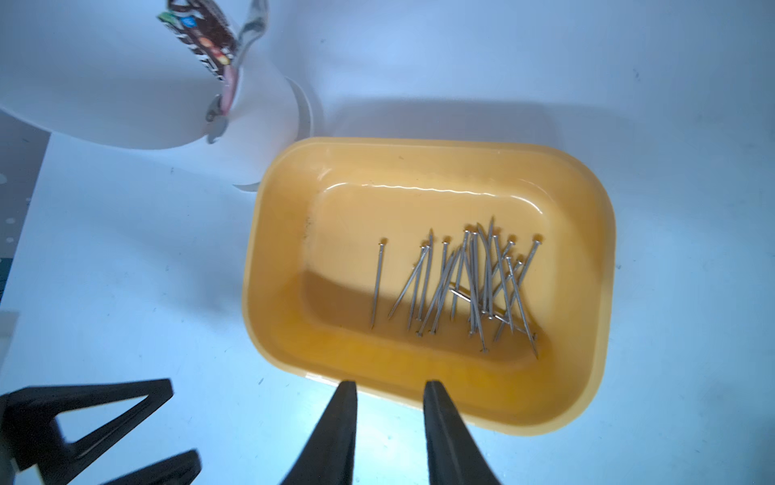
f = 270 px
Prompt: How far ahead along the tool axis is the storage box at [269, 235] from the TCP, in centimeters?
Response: 13.6 centimeters

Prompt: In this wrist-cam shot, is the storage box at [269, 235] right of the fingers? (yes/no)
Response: No

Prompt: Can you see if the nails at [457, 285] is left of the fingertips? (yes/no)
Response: No

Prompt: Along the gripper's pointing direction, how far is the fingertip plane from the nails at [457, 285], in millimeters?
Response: 127 millimeters

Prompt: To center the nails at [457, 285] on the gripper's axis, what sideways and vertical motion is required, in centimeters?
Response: 5.7 centimeters to the right, then 4.7 centimeters down

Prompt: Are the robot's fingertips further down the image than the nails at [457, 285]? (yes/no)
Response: Yes

